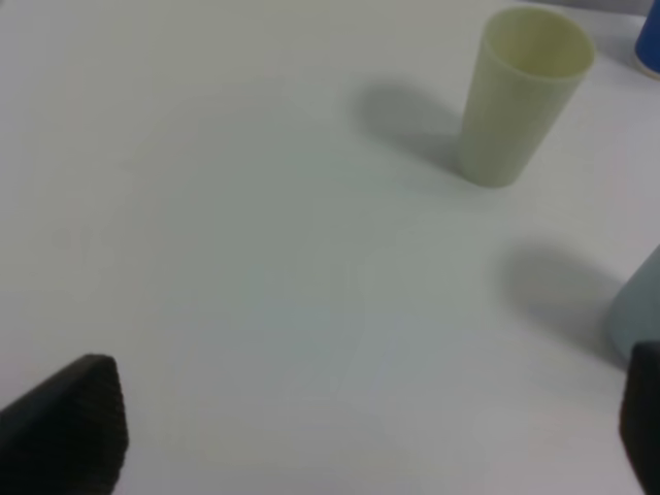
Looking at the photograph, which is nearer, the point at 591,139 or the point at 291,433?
the point at 291,433

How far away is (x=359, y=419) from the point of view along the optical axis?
347 millimetres

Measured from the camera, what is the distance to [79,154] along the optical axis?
1.505 ft

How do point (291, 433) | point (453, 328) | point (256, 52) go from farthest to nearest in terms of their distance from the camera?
point (256, 52) > point (453, 328) > point (291, 433)

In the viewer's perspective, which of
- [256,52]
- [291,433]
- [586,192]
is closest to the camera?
[291,433]

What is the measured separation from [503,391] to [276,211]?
0.623ft

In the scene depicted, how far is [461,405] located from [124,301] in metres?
0.209

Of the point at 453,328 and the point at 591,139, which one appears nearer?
the point at 453,328

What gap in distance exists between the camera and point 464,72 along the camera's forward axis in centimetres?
55.4

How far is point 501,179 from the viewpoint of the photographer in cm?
46.3

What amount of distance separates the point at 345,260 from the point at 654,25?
0.360 m

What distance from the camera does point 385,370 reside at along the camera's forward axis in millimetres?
367

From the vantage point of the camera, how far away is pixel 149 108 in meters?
0.494

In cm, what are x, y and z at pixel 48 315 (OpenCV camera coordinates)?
(-16.5, 4.2, 37.2)

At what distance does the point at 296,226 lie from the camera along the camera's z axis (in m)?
0.433

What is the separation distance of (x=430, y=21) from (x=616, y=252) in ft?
0.948

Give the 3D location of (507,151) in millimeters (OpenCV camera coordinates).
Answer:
(123, -64, 435)

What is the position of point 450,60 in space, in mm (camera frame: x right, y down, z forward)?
(108, -164, 565)

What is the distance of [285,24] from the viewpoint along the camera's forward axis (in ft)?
1.898

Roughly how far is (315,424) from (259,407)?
32 millimetres

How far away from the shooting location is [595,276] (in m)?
0.426

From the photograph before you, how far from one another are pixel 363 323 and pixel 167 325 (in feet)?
0.387

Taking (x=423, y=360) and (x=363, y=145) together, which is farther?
(x=363, y=145)
